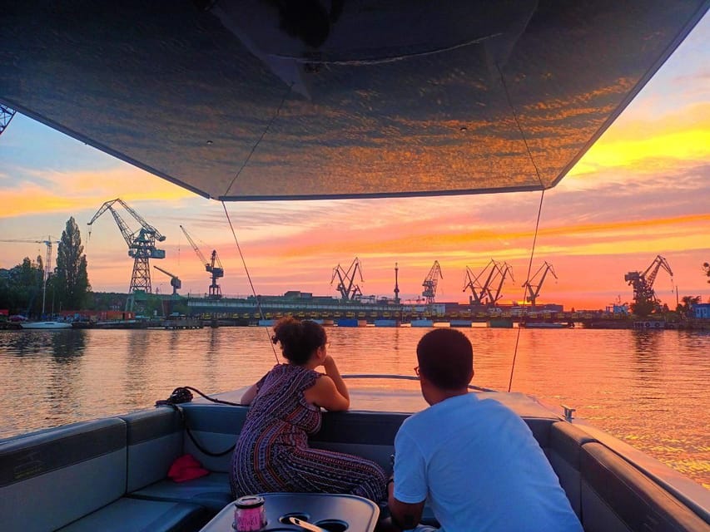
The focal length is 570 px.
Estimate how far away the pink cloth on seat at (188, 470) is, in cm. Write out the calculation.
Edges: (167, 472), (209, 471)
Physical size ≈ 19.5 cm
Apparent size = sqrt((209 - 167)^2 + (472 - 471)^2) = 42 px
Depth = focal length * physical size / apparent size = 570 * 19.5 / 42 = 264.6 cm
